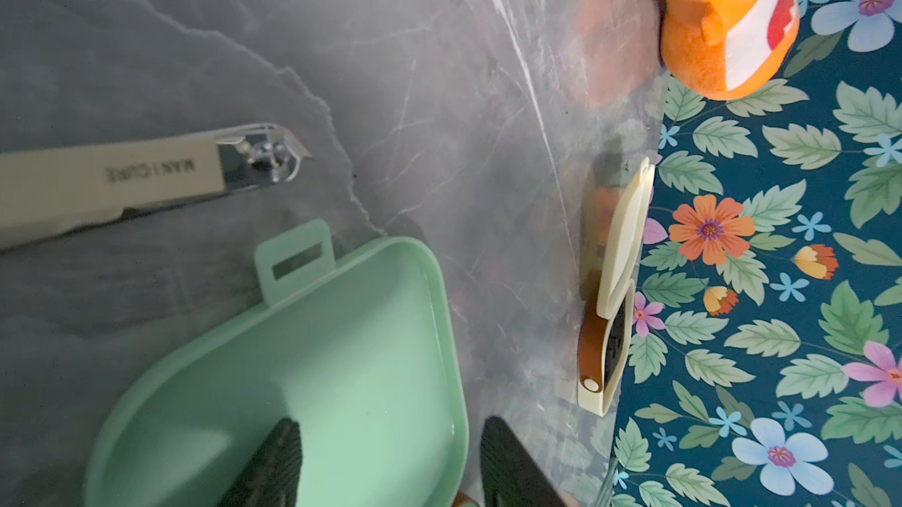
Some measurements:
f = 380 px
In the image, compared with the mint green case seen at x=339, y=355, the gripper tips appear lower.
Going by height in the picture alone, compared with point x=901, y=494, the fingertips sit higher.
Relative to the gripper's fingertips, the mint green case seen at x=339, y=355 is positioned 0.7in to the left, 0.2in up and 0.8in forward.
